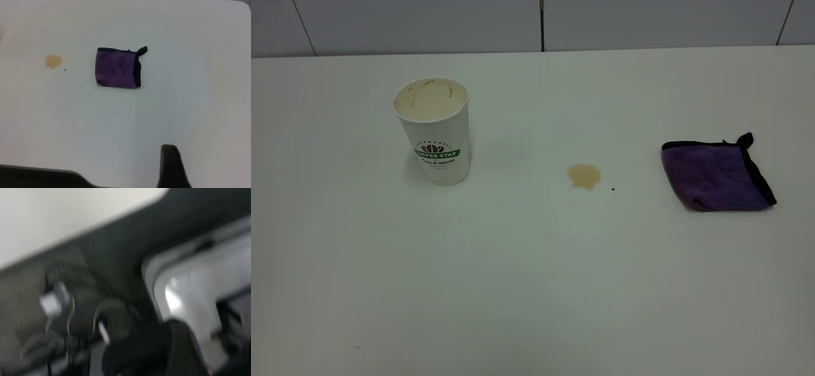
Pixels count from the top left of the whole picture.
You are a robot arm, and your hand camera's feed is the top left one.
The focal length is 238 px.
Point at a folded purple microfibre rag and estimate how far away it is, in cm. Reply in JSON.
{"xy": [117, 68], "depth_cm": 57.1}
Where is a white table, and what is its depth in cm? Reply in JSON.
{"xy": [164, 113], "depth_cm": 53.6}
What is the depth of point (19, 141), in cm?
49.5
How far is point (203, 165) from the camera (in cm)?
47.8
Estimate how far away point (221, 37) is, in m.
0.661
